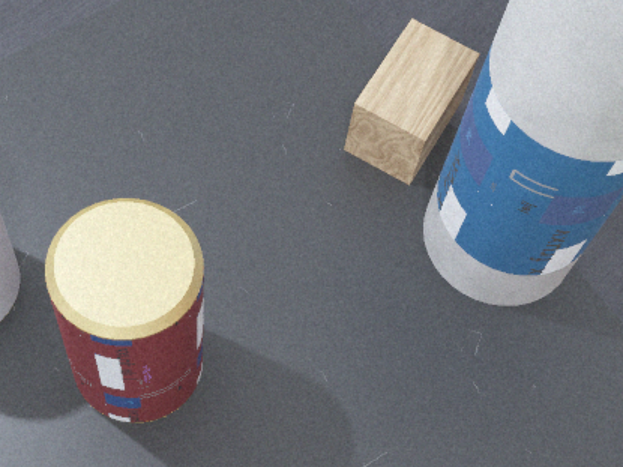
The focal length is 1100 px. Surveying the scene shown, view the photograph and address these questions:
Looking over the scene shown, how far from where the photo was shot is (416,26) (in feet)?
2.054

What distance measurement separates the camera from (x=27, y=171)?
0.614 m

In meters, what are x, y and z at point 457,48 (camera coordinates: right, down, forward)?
(0.082, -0.104, 0.622)

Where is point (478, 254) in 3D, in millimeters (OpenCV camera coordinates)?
(86, 11, 566)

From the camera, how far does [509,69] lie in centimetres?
45.9

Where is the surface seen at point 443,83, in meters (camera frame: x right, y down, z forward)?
(0.073, -0.083, 0.610)

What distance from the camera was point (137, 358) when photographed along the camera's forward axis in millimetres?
470

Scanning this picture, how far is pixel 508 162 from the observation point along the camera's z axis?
49.4 centimetres

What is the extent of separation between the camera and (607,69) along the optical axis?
41.4 cm

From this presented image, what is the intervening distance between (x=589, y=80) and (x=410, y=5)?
28.7 centimetres

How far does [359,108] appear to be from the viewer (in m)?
0.600

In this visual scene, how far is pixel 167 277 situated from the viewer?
18.11 inches

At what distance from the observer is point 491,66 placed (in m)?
0.481
